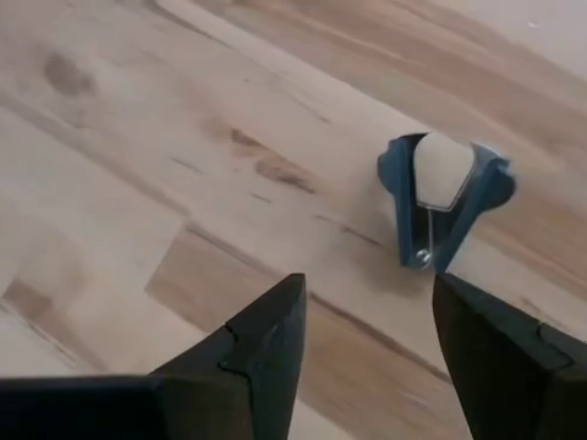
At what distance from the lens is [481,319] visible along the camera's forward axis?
74 mm

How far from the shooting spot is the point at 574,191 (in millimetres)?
152

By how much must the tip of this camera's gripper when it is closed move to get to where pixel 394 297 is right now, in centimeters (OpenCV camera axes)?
(2.0, 1.4, 5.8)

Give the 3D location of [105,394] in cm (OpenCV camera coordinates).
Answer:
(-1.7, 1.6, 3.8)

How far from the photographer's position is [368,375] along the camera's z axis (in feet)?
0.539

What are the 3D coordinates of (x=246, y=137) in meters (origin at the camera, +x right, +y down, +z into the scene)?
(-0.022, -0.039, 0.191)

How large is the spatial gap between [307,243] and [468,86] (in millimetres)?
100

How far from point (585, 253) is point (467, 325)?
10.7cm

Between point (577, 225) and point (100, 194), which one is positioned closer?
point (577, 225)

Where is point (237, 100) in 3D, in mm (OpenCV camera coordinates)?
(-26, -57, 194)

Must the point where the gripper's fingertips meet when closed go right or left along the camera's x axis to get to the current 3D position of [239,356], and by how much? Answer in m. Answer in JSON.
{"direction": "left", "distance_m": 0.031}

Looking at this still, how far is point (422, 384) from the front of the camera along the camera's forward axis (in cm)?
15.8

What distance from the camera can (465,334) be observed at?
0.266 ft

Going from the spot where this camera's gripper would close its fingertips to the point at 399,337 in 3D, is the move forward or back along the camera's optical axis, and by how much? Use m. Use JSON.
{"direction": "forward", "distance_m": 0.056}

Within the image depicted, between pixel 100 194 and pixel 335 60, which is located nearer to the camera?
pixel 335 60

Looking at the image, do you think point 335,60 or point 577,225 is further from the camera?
point 335,60

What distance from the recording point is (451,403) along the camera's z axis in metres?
0.155

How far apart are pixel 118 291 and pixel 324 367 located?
0.104 m

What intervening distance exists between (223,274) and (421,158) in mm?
103

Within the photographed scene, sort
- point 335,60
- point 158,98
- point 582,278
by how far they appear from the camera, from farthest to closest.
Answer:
point 158,98 → point 335,60 → point 582,278

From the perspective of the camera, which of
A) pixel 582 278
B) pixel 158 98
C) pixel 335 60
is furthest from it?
pixel 158 98

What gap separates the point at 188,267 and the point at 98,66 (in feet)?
0.383

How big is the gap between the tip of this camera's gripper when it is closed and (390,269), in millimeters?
63

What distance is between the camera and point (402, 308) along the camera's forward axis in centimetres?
16.4

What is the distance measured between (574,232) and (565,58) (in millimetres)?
76

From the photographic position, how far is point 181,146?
19.9cm

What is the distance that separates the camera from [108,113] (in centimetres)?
21.1
